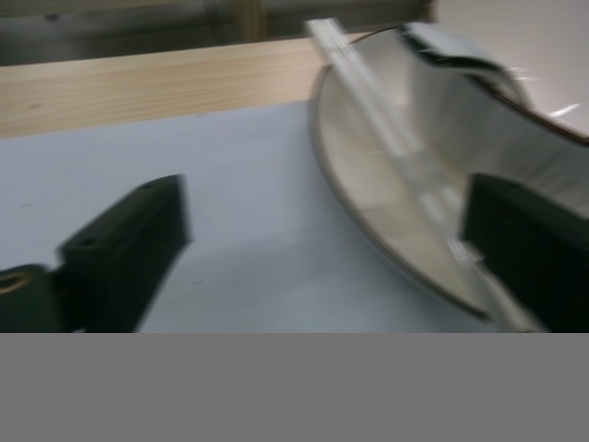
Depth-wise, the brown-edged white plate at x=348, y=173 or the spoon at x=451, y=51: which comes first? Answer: Should be the spoon.
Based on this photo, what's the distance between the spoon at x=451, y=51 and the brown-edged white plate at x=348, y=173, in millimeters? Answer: Best guess: 82 millimetres.
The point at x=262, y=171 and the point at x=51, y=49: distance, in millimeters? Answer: Just about 1632 millimetres.
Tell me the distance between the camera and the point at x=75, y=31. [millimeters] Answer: I'd say 1384 millimetres.
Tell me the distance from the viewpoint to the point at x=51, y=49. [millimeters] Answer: That's 1301 millimetres.
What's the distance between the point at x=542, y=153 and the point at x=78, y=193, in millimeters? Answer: I get 176 millimetres.
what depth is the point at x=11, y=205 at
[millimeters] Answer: It's 131 millimetres away.
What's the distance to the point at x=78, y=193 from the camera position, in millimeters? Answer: Estimated at 137 millimetres.
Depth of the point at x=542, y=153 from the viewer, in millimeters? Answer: About 81 millimetres.
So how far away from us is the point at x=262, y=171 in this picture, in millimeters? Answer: 152 millimetres.
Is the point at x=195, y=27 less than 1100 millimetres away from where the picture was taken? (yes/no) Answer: No.
